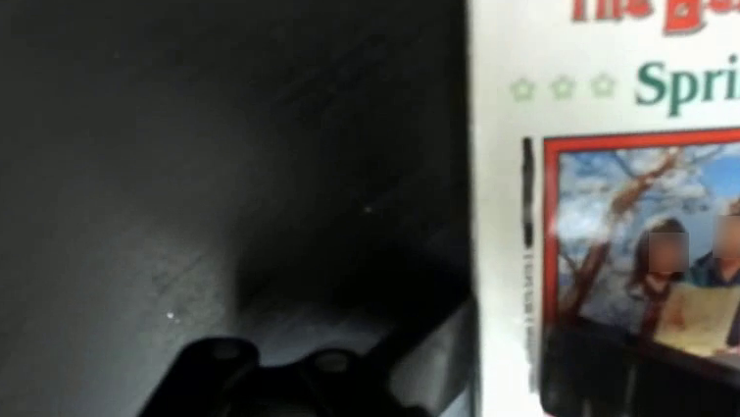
[request] Please report the distance between the lens and point (498, 116). Use cm.
[reply] 15.1 cm
[request] How far is point (567, 38) away from point (498, 116), in cm?
[reply] 2.1 cm
[request] Point (314, 157) to point (437, 241), how far, in cm?
[reply] 3.2 cm
[request] Give an estimate of the distance between point (737, 355) and point (205, 281). Use cm.
[reply] 12.0 cm
[request] Under 9 cm from the camera, point (437, 241)?
[reply] no
[request] i need the depth for point (205, 281)
Use cm.
[reply] 15.3 cm
[request] Give me the depth of point (314, 157). Use cm.
[reply] 15.0 cm
